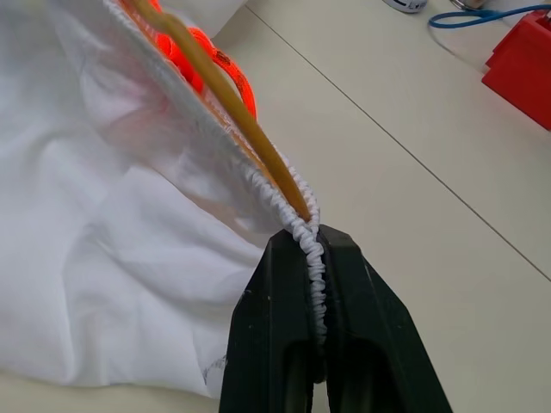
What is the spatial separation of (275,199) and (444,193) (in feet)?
0.907

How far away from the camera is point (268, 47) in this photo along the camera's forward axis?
0.329 meters

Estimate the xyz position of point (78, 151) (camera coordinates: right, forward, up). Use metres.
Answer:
(-0.100, 0.175, 0.028)

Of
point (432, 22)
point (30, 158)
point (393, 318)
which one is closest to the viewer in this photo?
point (393, 318)

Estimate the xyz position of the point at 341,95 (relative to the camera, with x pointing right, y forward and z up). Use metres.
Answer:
(0.068, 0.328, 0.107)

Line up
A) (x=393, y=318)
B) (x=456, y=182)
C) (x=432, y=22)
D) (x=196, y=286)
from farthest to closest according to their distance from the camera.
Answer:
(x=432, y=22) → (x=456, y=182) → (x=196, y=286) → (x=393, y=318)

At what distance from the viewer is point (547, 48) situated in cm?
36.8

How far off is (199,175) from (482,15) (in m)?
0.621

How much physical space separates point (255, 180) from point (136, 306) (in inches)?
3.68

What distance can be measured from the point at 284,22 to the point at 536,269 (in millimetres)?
340

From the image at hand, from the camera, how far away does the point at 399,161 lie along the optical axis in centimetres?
31.1

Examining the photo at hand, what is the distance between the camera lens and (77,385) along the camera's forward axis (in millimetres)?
145

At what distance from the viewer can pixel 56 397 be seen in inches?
5.63

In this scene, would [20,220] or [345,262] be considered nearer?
[345,262]

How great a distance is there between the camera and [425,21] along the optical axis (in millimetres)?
476

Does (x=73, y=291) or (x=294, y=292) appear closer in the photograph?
(x=294, y=292)

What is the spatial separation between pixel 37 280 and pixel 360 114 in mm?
286

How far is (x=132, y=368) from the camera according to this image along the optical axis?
0.141 metres

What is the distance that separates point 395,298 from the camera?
65 mm

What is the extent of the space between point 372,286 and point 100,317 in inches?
5.00

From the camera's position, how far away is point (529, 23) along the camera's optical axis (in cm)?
36.6

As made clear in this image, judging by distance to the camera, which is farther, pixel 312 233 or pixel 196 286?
pixel 196 286

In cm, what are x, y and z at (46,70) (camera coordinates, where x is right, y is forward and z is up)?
(-12.8, 19.0, 7.7)
